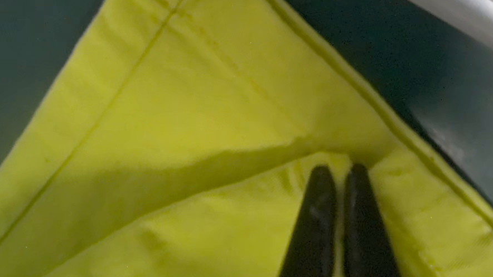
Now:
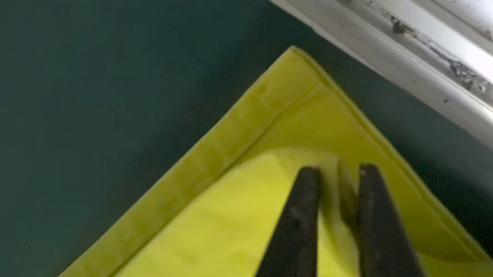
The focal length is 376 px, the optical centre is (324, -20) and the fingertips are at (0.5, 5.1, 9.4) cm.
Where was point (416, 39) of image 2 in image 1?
out of view
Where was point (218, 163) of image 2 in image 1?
[96, 97]
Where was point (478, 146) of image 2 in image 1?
[477, 52]
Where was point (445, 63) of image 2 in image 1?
out of view
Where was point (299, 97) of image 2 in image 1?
out of view
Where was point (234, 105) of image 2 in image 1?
[100, 10]
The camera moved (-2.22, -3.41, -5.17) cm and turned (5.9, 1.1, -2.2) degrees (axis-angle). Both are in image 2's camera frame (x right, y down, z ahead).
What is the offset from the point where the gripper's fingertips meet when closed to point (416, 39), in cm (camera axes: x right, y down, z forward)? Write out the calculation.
In image 1: out of view, so can't triangulate
Depth: about 15.3 cm
Right of the camera = (x - centre x) * depth / focal length = (416 - 324) * 15.3 / 376 = 3.7 cm
Down from the camera = (y - centre y) * depth / focal length = (39 - (-20)) * 15.3 / 376 = 2.4 cm
From the fingertips = (right, down, depth) - fingertips = (3.7, 2.4, 15.3) - (0.5, 5.1, 9.4) = (3.2, -2.7, 5.9) cm
Is that point where the fingertips would close? no
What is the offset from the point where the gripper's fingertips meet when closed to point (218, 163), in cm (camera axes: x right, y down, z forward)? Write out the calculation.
In image 1: (96, 97)
Lens distortion: small
With the camera's turn undone = (96, 97) rotated by (-5.9, -1.1, 2.2) degrees = (72, 133)
Shift in x = 72 - 218 = -146 px
Pixels from centre = 72 - 324 = -252 px
Depth = (focal length * move right - pixels from centre * move ahead) / shift = (376 * (-2.22) - (-252) * (-5.17)) / (-146) = (-834.72 - 1302.84) / (-146) = -2137.56 / (-146) = 14.6 cm
Right of the camera: about -4.2 cm
Down from the camera: about 6.7 cm
From the fingertips = (right, down, depth) - fingertips = (-4.2, 6.7, 14.6) - (0.5, 5.1, 9.4) = (-4.7, 1.6, 5.2) cm
Is that point where the fingertips would close? no
